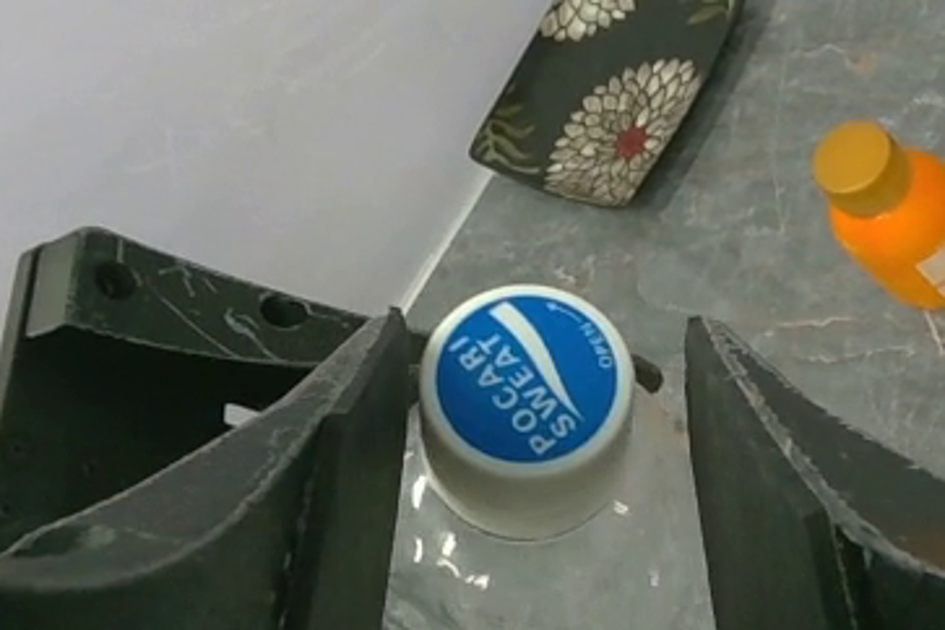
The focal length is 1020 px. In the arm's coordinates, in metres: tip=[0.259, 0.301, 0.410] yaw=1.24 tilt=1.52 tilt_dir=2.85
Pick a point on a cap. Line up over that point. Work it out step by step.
Cap: at (527, 373)
Spot straight below the gripper: (547, 342)
Gap right in the picture ≈ 0.002 m
Gap up in the picture ≈ -0.008 m
Picture right, in the arm's axes = (cos(yaw), sin(yaw)) = (cos(1.24), sin(1.24)) = (0.325, 0.946)
Picture up, in the arm's axes = (-sin(yaw), cos(yaw)) = (-0.946, 0.325)
Move = gap right * picture right + gap up * picture up = 0.002 * (0.325, 0.946) + (-0.008) * (-0.946, 0.325) = (0.008, -0.001) m
New position = tip + move = (0.259, 0.301) + (0.008, -0.001) = (0.267, 0.300) m
Distance to move = sqrt(0.008^2 + (-0.001)^2) = 0.008 m
Lined up to begin with (within 0.02 m)? 0.008 < 0.02, so yes
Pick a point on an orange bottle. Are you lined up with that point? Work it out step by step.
Orange bottle: at (909, 222)
Spot straight below the gripper: (547, 342)
Gap right in the picture ≈ -0.021 m (as if seen from straight overhead; perspective puts the point's pixel right of the landing spot)
Gap up in the picture ≈ 0.201 m
Picture right, in the arm's axes = (cos(yaw), sin(yaw)) = (cos(1.24), sin(1.24)) = (0.325, 0.946)
Picture up, in the arm's axes = (-sin(yaw), cos(yaw)) = (-0.946, 0.325)
Move = gap right * picture right + gap up * picture up = -0.021 * (0.325, 0.946) + 0.201 * (-0.946, 0.325) = (-0.197, 0.045) m
New position = tip + move = (0.259, 0.301) + (-0.197, 0.045) = (0.062, 0.346) m
Distance to move = sqrt((-0.197)^2 + 0.045^2) = 0.202 m
Lined up (within 0.02 m)? 0.202 >= 0.02, so no
